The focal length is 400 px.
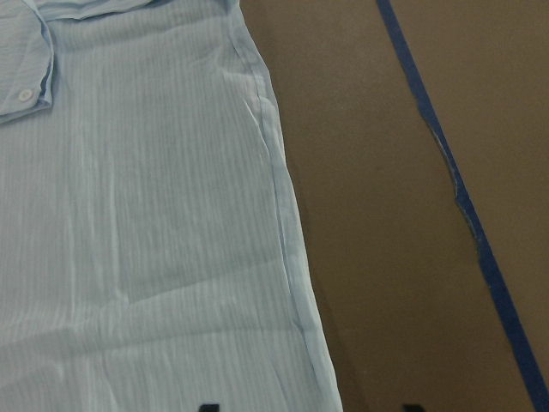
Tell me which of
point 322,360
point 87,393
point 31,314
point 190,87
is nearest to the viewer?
point 322,360

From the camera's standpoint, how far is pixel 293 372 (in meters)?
0.23

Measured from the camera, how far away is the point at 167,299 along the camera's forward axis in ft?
0.85

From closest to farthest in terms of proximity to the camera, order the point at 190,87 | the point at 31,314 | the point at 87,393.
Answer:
the point at 87,393 → the point at 31,314 → the point at 190,87

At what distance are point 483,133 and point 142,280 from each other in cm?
24.6

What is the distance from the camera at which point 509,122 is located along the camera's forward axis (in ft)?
0.85

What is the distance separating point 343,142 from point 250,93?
0.08m

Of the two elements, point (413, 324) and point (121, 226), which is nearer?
point (413, 324)

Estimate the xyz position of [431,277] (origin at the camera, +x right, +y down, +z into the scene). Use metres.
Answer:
(0.094, 0.044, 0.238)

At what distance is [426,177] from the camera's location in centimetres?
25.7

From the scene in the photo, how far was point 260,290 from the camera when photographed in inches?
9.85

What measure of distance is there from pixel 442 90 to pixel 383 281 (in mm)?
138

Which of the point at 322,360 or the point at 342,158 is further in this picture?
the point at 342,158

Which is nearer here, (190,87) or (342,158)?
(342,158)

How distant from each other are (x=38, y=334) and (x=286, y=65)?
259mm

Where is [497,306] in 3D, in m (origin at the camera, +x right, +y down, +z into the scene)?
(0.127, 0.058, 0.227)

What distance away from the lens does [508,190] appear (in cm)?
24.5

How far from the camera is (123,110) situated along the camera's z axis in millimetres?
314

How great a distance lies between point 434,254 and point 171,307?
0.17 meters

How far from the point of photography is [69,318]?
267 mm

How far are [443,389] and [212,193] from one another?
18.5cm

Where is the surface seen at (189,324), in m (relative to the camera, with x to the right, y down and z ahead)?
(-0.055, 0.076, 0.252)

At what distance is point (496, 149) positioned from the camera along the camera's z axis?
0.835ft
